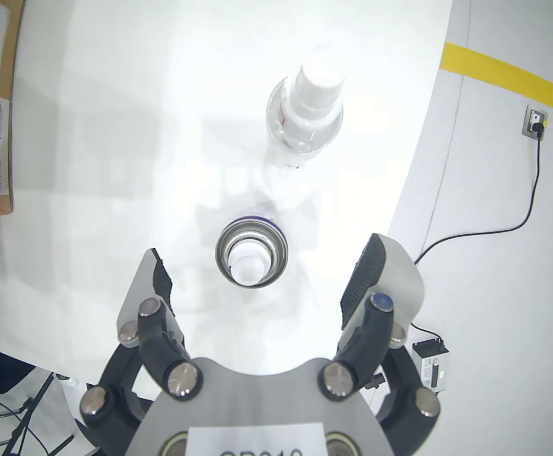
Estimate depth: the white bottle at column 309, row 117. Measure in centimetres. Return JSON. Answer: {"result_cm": 8.2}
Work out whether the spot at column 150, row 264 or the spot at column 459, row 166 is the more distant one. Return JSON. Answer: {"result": "spot at column 459, row 166"}
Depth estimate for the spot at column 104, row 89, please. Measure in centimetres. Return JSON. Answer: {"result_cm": 18.6}
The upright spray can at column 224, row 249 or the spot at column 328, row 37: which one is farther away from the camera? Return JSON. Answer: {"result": "spot at column 328, row 37"}
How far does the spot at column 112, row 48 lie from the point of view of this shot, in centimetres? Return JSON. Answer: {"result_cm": 17.7}
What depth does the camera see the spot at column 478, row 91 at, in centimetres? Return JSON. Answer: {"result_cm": 69.5}
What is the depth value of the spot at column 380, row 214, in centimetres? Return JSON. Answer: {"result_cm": 20.8}
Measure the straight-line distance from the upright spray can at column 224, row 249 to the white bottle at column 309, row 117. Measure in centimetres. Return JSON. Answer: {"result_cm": 8.0}
